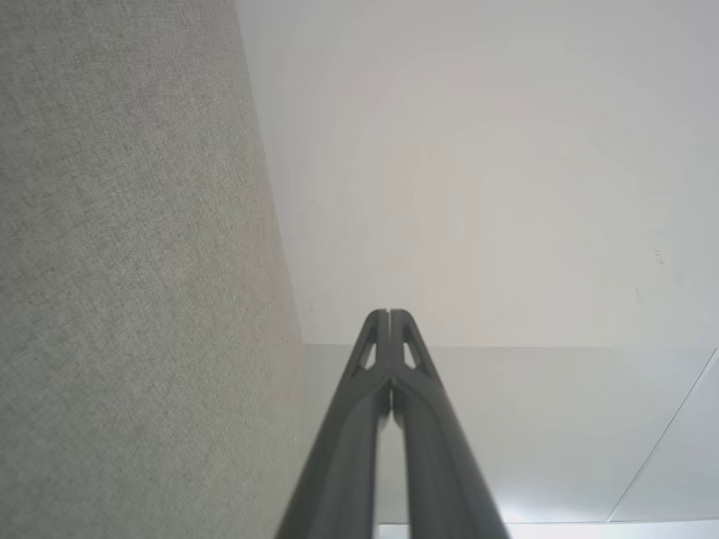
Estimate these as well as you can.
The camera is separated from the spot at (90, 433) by 164 mm.
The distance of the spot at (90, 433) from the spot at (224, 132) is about 213 mm.
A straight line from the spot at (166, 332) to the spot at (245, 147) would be 182 mm long.
